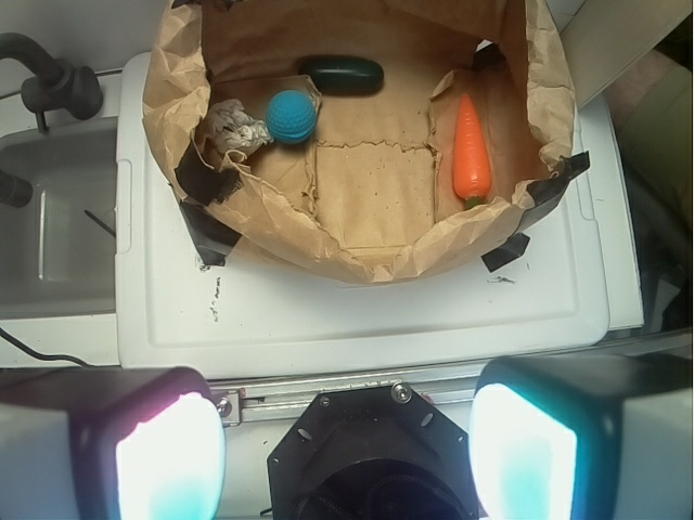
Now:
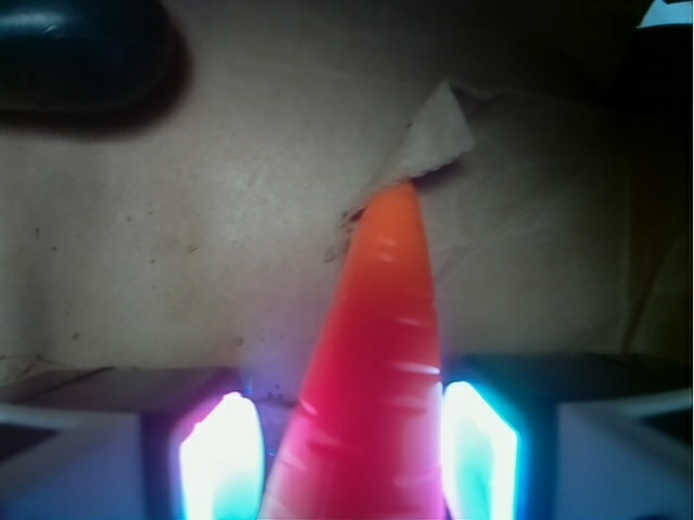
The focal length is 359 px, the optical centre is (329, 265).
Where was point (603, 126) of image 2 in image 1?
[478, 83]
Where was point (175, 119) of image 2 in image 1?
[385, 92]
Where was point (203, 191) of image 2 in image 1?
[393, 105]
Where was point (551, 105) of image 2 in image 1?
[465, 80]
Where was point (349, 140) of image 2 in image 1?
[421, 93]
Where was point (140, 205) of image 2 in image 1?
[381, 109]
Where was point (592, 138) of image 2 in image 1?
[475, 86]
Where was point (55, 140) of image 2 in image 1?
[361, 97]
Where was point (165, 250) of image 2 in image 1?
[387, 117]
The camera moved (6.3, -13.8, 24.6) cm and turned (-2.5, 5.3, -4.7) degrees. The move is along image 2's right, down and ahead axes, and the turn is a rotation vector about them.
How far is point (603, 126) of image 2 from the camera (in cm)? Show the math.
Same point in image 1: (478, 83)
Lens distortion: too large to triangulate
Depth by eye ≈ 6.7 cm
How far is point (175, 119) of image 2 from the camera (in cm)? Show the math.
Same point in image 1: (385, 92)
Lens distortion: small
Without the rotation = (385, 92) rotated by (2.5, -5.3, 4.7) degrees = (367, 78)
Disparity in x = 367 − 175 = 192 px
Pixels from centre = 367 − 329 = 38 px
Depth = (focal length × move right − pixels from centre × move ahead) ÷ disparity = (359 × 6.3 − 38 × 24.6) ÷ 192 = (2261.7 − 934.8) ÷ 192 = 1326.9 ÷ 192 = 6.9 cm
